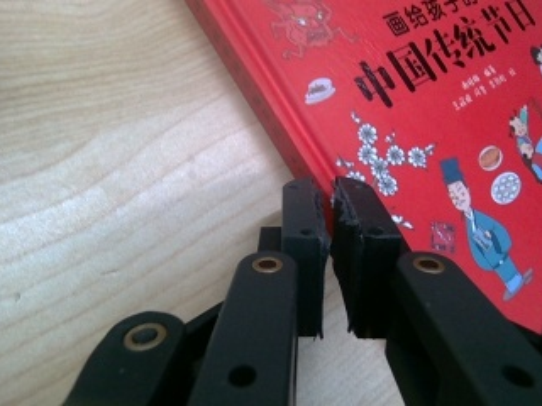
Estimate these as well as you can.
the surface at column 454, row 300 distance from viewpoint (cm) = 5.9
the surface at column 442, row 65 distance from viewpoint (cm) = 12.5
the surface at column 192, row 269 distance from viewpoint (cm) = 10.1
the surface at column 530, row 325 distance from viewpoint (cm) = 10.8
the surface at column 503, row 300 distance from viewpoint (cm) = 10.6
the surface at column 297, row 88 distance from viewpoint (cm) = 10.0
depth to the surface at column 492, row 288 (cm) = 10.6
